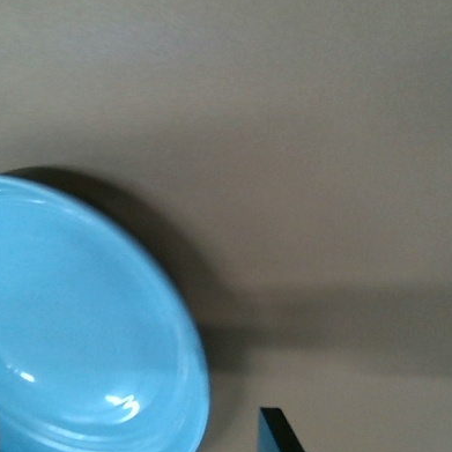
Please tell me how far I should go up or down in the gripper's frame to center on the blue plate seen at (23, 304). 2.3 cm up
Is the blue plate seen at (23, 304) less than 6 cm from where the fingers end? nope
